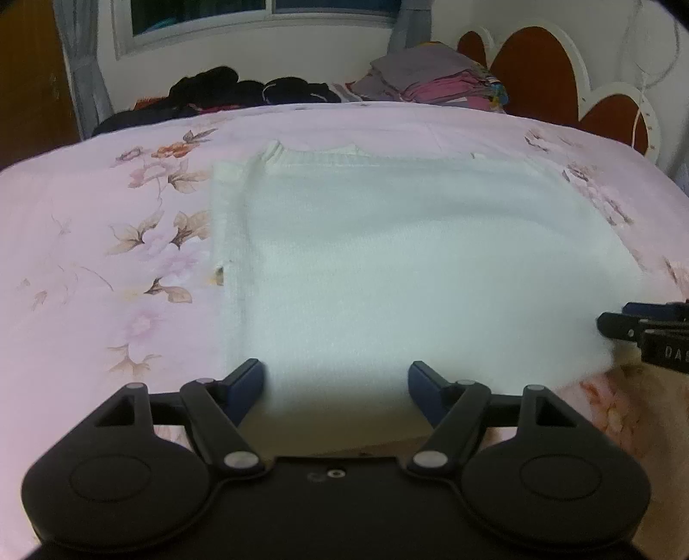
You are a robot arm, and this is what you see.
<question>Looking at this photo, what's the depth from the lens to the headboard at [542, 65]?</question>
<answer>It's about 94.1 centimeters away.</answer>
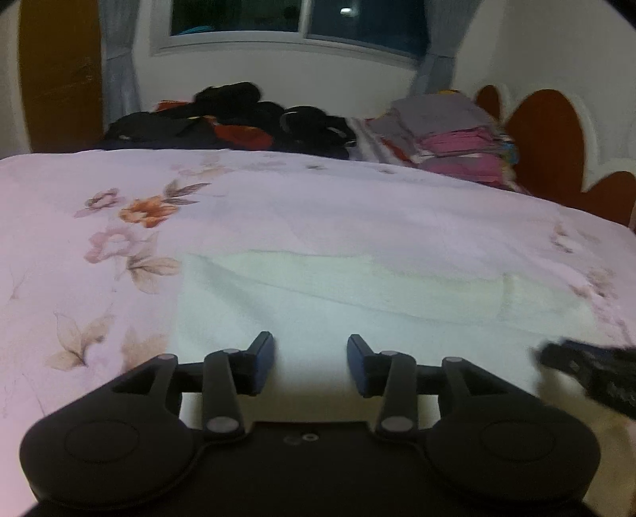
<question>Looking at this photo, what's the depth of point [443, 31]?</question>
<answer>It's about 116.9 centimeters away.</answer>
